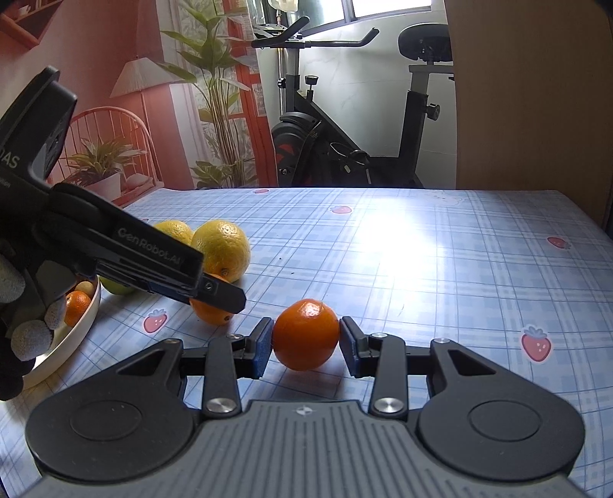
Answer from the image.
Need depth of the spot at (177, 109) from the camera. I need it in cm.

The depth is 86.0 cm.

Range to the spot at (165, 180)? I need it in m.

Around 0.930 m.

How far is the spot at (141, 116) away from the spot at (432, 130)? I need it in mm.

Around 1080 mm.

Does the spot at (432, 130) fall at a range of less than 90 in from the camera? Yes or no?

yes

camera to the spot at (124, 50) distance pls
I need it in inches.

I'd estimate 25.0 in.

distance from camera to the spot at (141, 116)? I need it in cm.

Its depth is about 78.3 cm.

